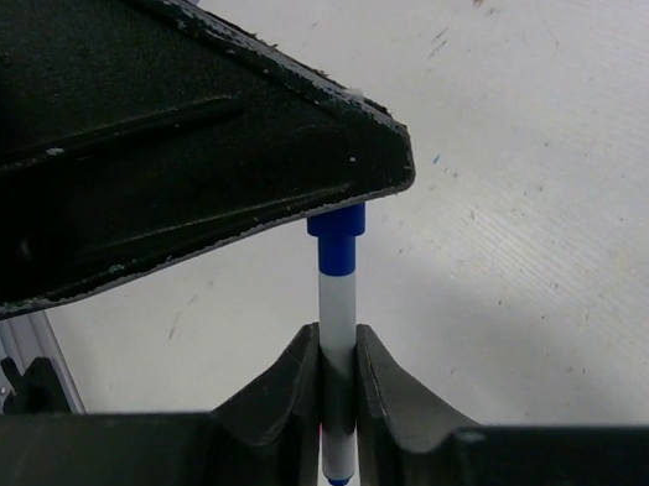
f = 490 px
Is it the point at (566,83) or the point at (68,312) that's closer to the camera?

The point at (566,83)

The point at (266,168) or the point at (553,62): which one is nearer the camera?

The point at (266,168)

Is the point at (461,149) further back in the scene than the point at (387,71)? Return a boolean.

False

The point at (503,479) is how far from the camera?

3.1 centimeters

Quick check: how far is the point at (566,83) from the point at (266,168)?

25.9 centimeters

